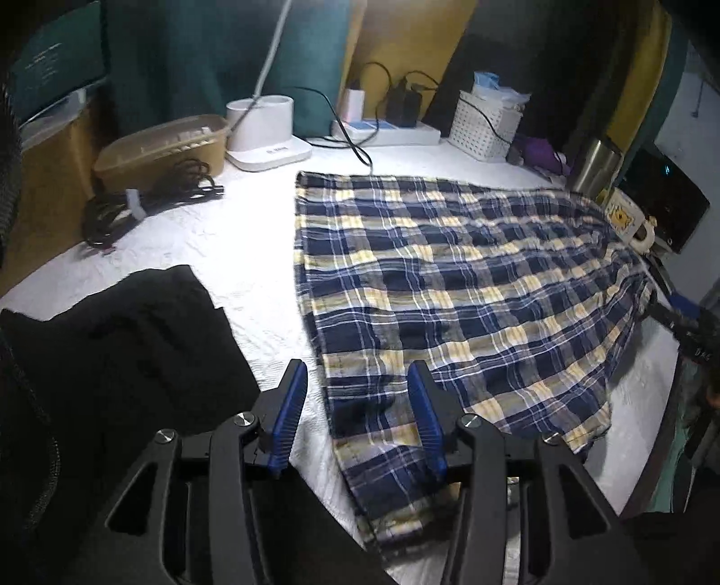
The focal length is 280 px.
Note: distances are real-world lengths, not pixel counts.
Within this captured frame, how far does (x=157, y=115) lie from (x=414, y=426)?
43.6 cm

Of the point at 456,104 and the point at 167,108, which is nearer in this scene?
the point at 167,108

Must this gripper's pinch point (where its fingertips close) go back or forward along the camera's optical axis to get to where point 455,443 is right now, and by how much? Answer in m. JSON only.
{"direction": "back", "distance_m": 0.060}

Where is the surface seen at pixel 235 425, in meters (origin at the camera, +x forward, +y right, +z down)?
(0.073, -0.038, 0.039)

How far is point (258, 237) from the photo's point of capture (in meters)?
0.211

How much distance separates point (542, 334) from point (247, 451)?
204 millimetres

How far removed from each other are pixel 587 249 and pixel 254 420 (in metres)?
0.380

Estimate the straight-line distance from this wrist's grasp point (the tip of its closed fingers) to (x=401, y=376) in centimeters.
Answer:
3.1

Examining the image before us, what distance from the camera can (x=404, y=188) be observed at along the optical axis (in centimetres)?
26.7

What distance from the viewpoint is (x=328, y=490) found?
0.111 metres

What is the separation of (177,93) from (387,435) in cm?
42.0

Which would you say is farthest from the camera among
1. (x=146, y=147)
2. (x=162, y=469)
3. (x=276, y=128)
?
(x=276, y=128)

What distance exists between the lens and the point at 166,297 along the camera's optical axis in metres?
0.138

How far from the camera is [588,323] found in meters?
0.181

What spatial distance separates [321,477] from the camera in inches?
4.54

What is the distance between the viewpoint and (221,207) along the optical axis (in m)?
0.230

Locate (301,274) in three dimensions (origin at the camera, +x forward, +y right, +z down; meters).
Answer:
(0.190, -0.040, -0.016)

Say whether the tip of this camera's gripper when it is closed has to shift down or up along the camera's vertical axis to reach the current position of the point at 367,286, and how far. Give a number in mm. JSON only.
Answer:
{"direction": "up", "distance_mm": 42}

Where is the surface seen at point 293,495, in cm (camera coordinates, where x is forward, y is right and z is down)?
(10.2, -3.0, 9.2)

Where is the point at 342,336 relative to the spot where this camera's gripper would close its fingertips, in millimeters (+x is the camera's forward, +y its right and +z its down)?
(26, -9, -13)

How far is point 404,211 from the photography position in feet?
0.820

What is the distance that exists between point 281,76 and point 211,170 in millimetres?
157

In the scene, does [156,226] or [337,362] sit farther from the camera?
[156,226]

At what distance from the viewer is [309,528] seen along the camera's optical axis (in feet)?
0.308

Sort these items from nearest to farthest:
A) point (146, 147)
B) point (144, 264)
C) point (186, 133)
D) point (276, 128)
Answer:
1. point (144, 264)
2. point (146, 147)
3. point (186, 133)
4. point (276, 128)

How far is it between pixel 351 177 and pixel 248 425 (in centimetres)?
24.8

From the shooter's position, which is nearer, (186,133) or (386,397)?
(386,397)
